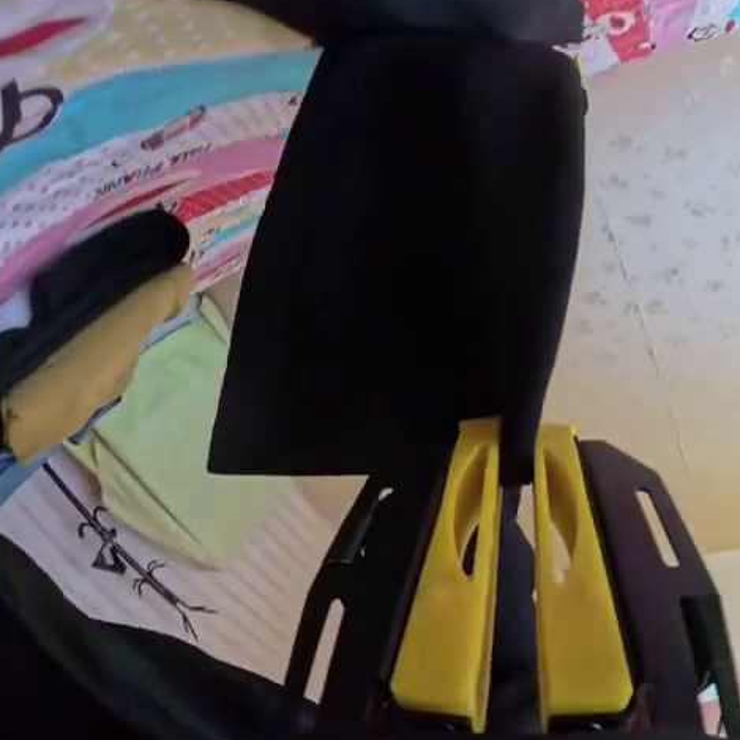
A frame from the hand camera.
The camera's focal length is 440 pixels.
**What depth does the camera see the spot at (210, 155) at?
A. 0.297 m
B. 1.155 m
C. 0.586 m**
C

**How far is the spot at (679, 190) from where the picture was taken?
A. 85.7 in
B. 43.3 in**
B

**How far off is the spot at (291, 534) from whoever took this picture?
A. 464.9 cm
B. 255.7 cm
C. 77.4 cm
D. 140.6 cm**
B

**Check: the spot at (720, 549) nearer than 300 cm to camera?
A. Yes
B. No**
A

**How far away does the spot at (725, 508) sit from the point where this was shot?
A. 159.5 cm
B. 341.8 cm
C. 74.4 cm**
A

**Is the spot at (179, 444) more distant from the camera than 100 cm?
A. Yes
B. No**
A

